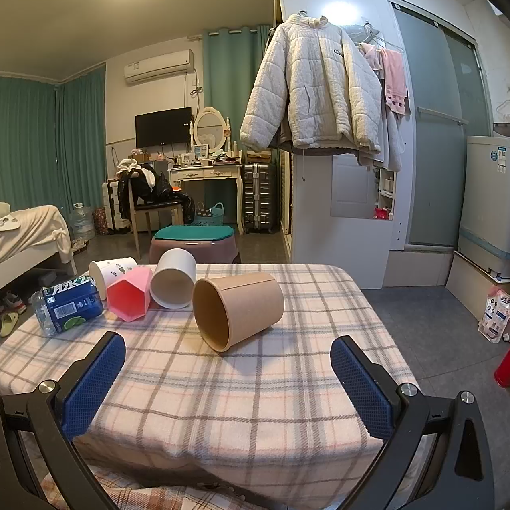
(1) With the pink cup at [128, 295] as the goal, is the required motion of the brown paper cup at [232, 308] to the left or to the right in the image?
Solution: left
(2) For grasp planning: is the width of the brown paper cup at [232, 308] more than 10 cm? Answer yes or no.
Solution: No.
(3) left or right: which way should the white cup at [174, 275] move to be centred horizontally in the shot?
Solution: right
